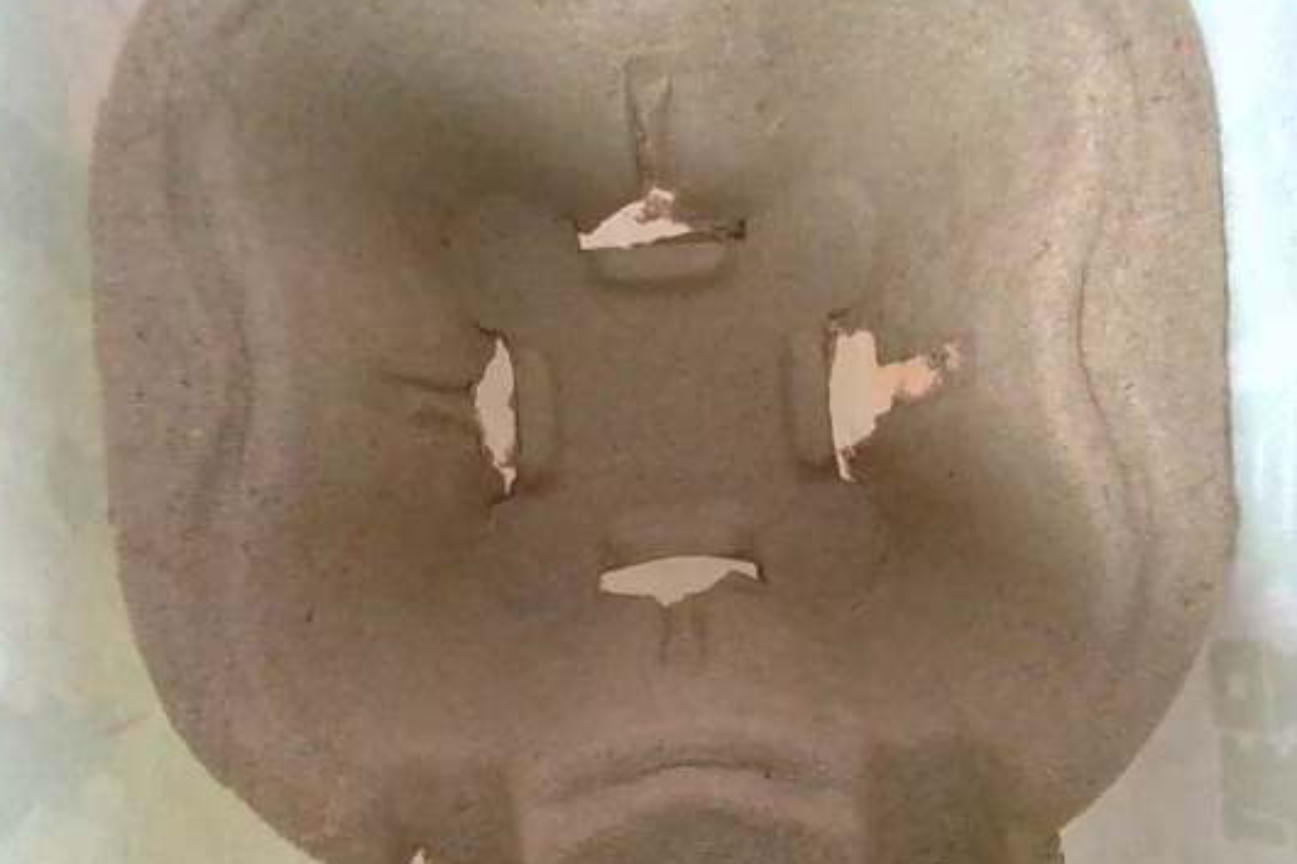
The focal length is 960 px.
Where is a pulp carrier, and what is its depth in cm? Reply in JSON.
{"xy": [664, 441], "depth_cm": 12.2}
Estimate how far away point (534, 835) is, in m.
0.089
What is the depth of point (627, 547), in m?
0.120
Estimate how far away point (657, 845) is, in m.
0.087
